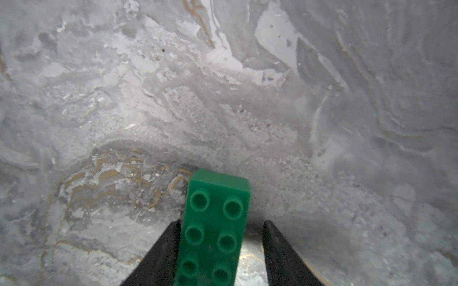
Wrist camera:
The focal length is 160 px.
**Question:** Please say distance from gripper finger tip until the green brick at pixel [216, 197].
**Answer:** Distance is 30 mm.

